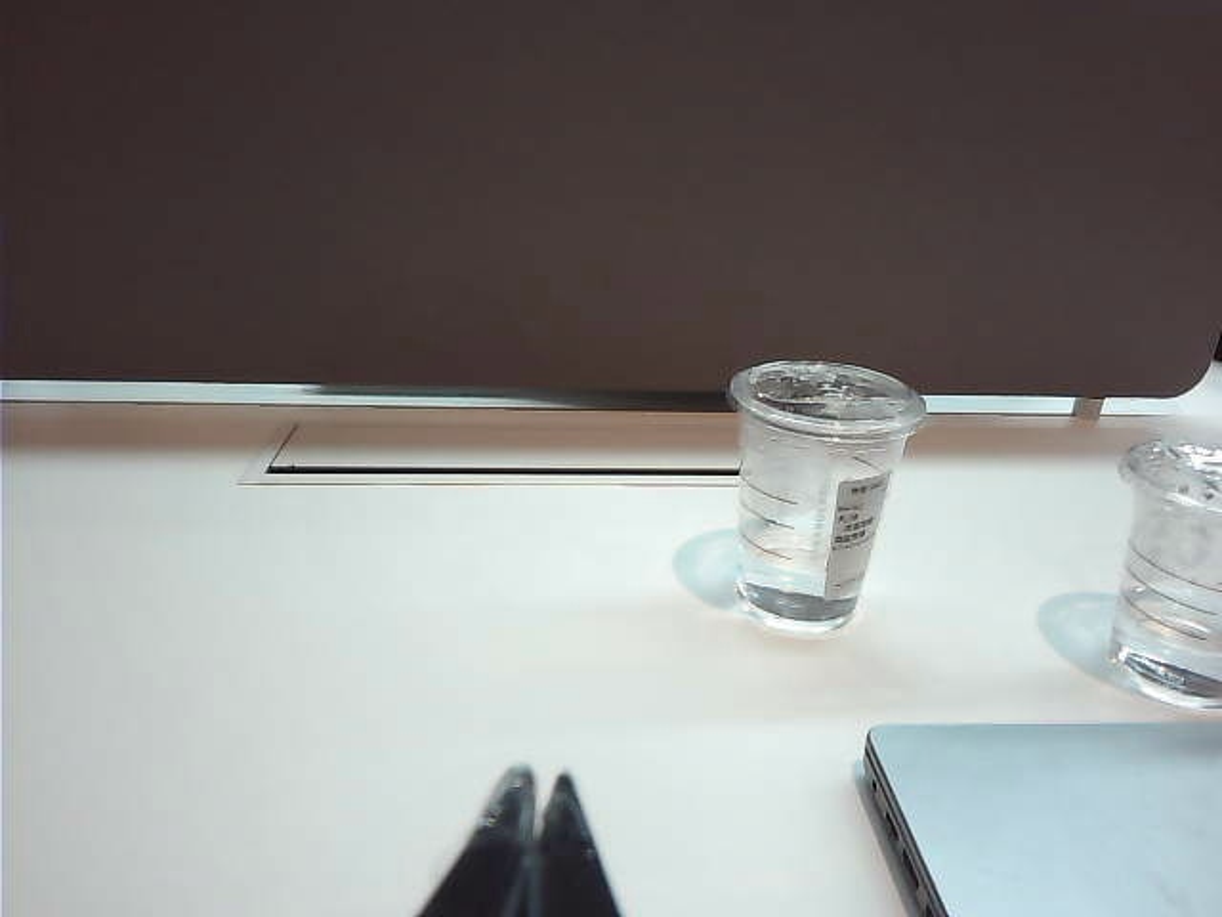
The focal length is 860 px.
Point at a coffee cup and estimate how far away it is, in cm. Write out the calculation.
Location: (1175, 575)
Edge pixels: (1164, 438), (1164, 702)
Apparent size = 702 − 438 = 264 px
Real size ≈ 13.0 cm
Depth = focal length × real size / apparent size = 860 × 13.0 / 264 = 42.3 cm
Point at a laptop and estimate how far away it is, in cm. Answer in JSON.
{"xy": [1060, 812], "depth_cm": 32.2}
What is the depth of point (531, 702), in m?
0.399
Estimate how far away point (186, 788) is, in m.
0.342
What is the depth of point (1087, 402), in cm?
80.6
